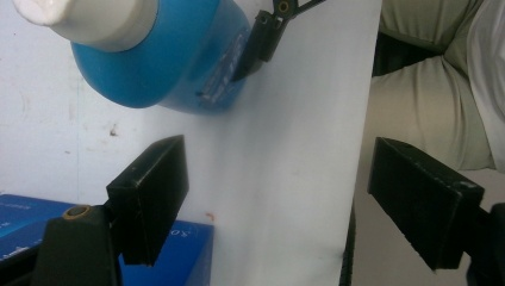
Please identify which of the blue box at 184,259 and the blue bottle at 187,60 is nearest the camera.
blue bottle
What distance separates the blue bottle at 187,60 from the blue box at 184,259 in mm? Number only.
171
